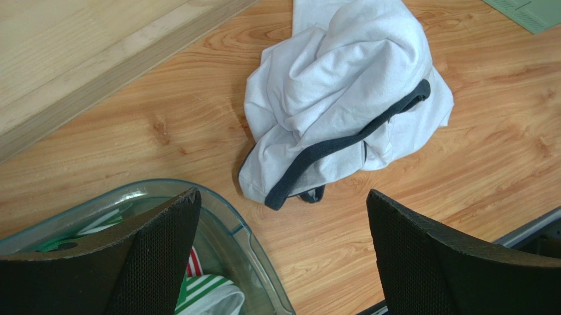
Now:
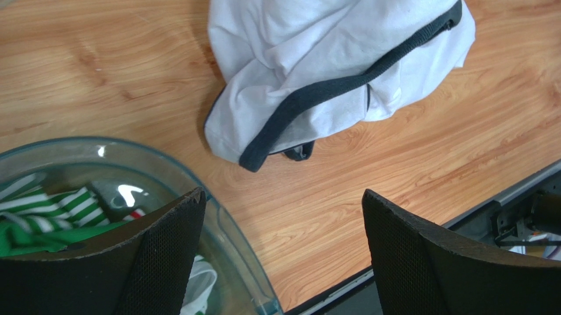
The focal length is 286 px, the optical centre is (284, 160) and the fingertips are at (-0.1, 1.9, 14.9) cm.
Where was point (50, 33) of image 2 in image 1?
[137, 110]
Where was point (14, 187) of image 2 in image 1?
[105, 217]
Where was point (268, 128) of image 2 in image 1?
[287, 175]
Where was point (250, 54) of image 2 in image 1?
[274, 121]
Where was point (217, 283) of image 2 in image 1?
[243, 307]
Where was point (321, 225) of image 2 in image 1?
[333, 260]
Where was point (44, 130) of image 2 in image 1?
[125, 177]
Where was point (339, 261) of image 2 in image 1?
[351, 295]
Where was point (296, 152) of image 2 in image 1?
[310, 195]
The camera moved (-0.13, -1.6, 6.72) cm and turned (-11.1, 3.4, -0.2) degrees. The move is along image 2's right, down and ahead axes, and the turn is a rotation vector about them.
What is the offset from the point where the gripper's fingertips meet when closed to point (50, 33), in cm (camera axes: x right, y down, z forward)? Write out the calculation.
In image 1: (137, 110)
Lens distortion: small
With the camera's turn undone = (137, 110) rotated by (11.1, -3.4, 0.2) degrees = (106, 47)
Shift in x = 106 - 50 = 56 px
Pixels from centre = 106 - 284 = -178 px
Depth = (focal length * move right - pixels from centre * move ahead) / shift = (286 * (-0.13) - (-178) * 6.72) / 56 = (-37.18 - (-1196.16)) / 56 = 1158.98 / 56 = 20.7 cm
Right of the camera ≈ -17.2 cm
Down from the camera ≈ -9.3 cm
From the fingertips = (right, down, depth) - fingertips = (-17.2, -9.3, 20.7) - (-0.1, 1.9, 14.9) = (-17.1, -11.2, 5.8) cm
Would closing now pinch that exact spot? no
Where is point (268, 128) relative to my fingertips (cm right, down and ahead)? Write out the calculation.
In image 1: (287, 175)
Lens distortion: small
With the camera's turn undone = (287, 175) rotated by (11.1, -3.4, 0.2) degrees = (270, 119)
Shift in y = 119 - 128 = -9 px, too small to triangulate
Estimated depth ≈ 21.9 cm
Right of the camera = (x - centre x) * depth / focal length = (268 - 284) * 21.9 / 286 = -1.2 cm
Down from the camera = (y - centre y) * depth / focal length = (128 - 160) * 21.9 / 286 = -2.5 cm
From the fingertips = (right, down, depth) - fingertips = (-1.2, -2.5, 21.9) - (-0.1, 1.9, 14.9) = (-1.1, -4.4, 7.0) cm
Would closing now pinch that exact spot? no
